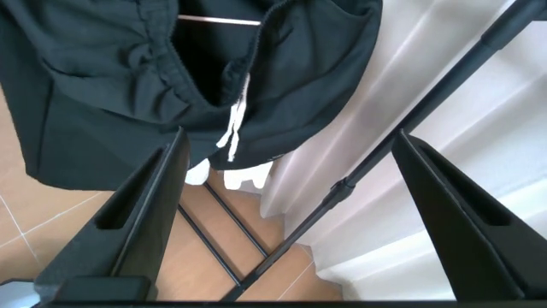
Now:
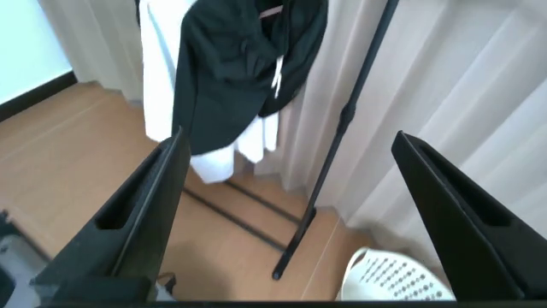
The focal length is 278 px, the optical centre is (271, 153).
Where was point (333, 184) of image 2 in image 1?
[316, 227]
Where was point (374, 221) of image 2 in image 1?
[348, 281]
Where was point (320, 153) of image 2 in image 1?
[311, 190]
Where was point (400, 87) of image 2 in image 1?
hidden
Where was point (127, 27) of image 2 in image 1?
out of view
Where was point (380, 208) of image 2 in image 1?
[358, 272]
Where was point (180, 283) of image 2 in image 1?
hidden
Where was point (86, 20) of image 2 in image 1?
out of view
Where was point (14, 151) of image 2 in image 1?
out of view
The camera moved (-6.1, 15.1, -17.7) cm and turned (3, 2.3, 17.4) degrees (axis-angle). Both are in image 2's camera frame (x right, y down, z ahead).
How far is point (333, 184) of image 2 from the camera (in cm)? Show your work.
Match in image 1: (316, 227)
Lens distortion: small
With the camera's turn undone = (316, 227) rotated by (-3, -2.3, -17.4) degrees = (328, 227)
Shift in y = 227 - 184 = 43 px
Pixels from centre = 227 - 153 = 74 px
Depth = (focal length × move down - pixels from centre × move ahead) / shift = (278 × 15.1 - 74 × (-17.7)) / 43 = (4197.8 - (-1309.8)) / 43 = 5507.6 / 43 = 128.1 cm
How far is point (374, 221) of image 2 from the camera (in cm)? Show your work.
Match in image 1: (348, 281)
Lens distortion: small
With the camera's turn undone = (348, 281) rotated by (-3, -2.3, -17.4) degrees = (375, 269)
Shift in y = 269 - 221 = 48 px
Pixels from centre = 269 - 153 = 116 px
Depth = (focal length × move down - pixels from centre × move ahead) / shift = (278 × 15.1 - 116 × (-17.7)) / 48 = (4197.8 - (-2053.2)) / 48 = 6251 / 48 = 130.2 cm
